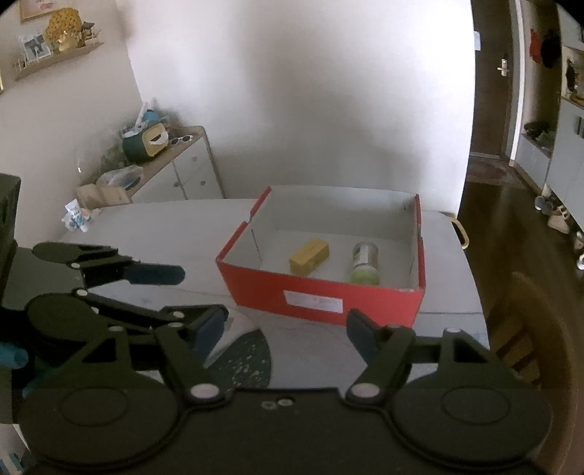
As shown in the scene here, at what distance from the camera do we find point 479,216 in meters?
1.596

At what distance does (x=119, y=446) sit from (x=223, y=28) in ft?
4.341

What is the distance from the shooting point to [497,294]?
1138mm

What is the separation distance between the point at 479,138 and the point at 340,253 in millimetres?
2739

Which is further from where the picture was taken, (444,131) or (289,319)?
(444,131)

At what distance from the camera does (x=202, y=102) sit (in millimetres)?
1147

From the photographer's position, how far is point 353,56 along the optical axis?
34.02 inches

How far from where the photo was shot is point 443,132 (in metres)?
0.970

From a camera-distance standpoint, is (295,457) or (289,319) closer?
(295,457)

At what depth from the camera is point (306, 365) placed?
1.142 ft

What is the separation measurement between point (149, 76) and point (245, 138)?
0.651 m

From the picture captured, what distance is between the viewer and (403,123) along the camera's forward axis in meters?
1.003

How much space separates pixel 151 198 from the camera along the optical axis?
3.108ft

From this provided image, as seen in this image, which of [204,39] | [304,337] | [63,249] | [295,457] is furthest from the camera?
[204,39]

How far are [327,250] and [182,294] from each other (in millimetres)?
283

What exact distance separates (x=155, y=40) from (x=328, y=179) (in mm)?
1156

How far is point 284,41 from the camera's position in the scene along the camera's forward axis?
880 millimetres

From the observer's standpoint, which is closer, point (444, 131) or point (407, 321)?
point (407, 321)

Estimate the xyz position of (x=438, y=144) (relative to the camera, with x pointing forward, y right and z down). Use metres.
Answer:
(1.016, 0.685, -0.466)

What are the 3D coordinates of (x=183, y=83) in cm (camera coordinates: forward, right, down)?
(108.8, -50.1, -81.1)

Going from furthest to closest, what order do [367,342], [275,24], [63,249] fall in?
[275,24] → [63,249] → [367,342]

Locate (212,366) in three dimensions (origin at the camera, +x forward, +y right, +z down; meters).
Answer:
(0.365, -0.107, 0.173)

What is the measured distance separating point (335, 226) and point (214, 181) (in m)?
1.034
